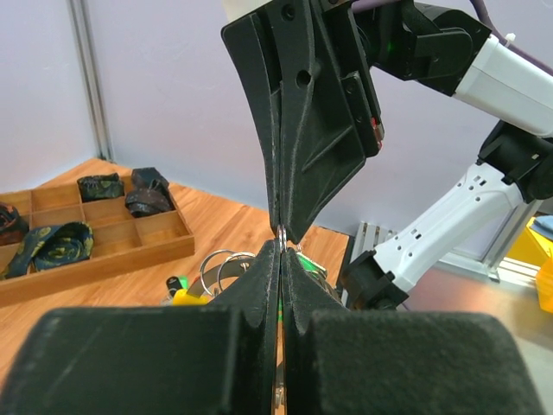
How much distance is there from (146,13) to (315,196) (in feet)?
2.442

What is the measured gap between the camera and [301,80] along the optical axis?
17.2cm

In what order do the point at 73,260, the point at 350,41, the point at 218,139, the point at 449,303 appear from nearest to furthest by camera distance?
the point at 350,41 → the point at 73,260 → the point at 449,303 → the point at 218,139

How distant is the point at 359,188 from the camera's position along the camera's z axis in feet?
2.556

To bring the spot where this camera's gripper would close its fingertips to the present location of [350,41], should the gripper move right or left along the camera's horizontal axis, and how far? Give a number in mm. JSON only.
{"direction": "right", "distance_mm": 39}

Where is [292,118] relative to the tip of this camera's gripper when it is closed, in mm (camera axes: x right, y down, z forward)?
(6, -65, 21)

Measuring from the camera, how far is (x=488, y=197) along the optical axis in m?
0.418

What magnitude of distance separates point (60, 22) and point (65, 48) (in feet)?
0.175

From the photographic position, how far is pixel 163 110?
0.827 meters

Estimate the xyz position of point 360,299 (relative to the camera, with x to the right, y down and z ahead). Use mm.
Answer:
(110, 125, 472)

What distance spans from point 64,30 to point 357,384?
957 millimetres

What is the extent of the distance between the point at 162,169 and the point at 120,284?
0.426 meters

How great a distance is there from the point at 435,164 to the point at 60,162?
87.8 cm

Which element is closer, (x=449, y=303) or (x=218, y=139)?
(x=449, y=303)

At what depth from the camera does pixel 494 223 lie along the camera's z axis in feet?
2.334

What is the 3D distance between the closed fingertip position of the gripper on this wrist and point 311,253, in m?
0.565

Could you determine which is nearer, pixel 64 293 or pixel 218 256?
pixel 64 293

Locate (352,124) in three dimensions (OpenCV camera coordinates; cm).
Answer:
(4.1, -4.9, 19.3)

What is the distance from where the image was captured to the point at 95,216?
2.237 ft

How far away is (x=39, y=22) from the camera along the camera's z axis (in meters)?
0.686

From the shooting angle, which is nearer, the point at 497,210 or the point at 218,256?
the point at 497,210

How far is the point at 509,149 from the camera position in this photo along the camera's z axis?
1.353ft

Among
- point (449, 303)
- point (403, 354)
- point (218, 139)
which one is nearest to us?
point (403, 354)

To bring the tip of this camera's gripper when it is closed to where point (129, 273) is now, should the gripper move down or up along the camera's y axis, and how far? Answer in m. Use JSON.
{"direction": "down", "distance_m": 0.094}

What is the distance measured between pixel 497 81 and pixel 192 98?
25.51 inches

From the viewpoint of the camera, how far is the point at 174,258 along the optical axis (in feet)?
2.090

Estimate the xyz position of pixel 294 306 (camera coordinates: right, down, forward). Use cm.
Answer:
(0.3, 2.2, 7.9)
